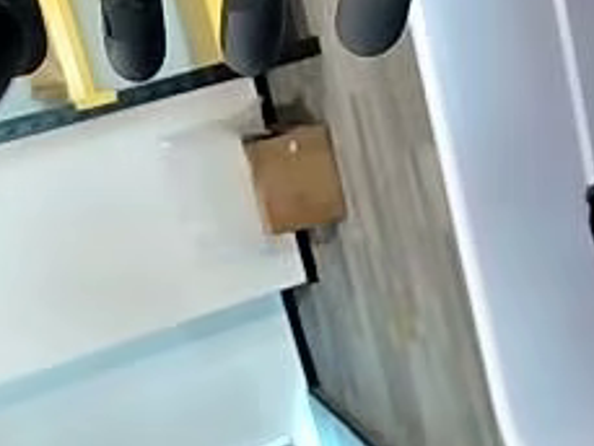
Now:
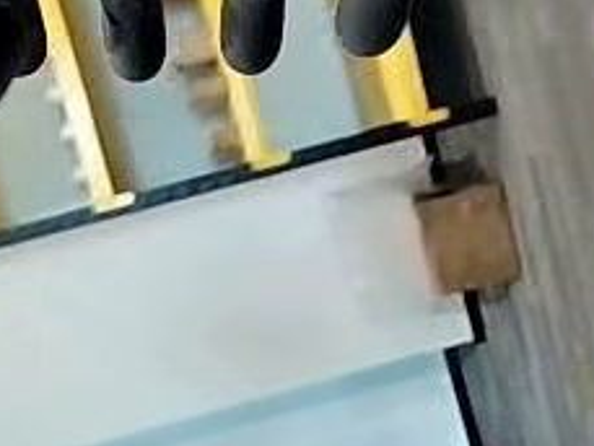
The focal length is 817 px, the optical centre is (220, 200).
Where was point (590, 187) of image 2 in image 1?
[405, 121]
